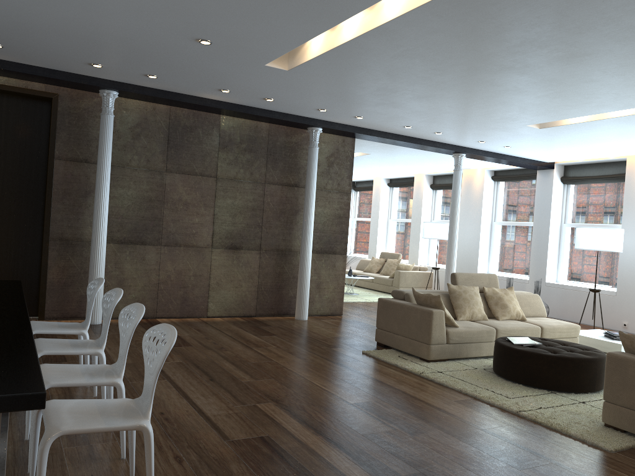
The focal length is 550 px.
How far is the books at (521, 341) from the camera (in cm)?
562.5
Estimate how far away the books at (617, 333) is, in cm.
743.3
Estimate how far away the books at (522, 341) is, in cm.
562.3
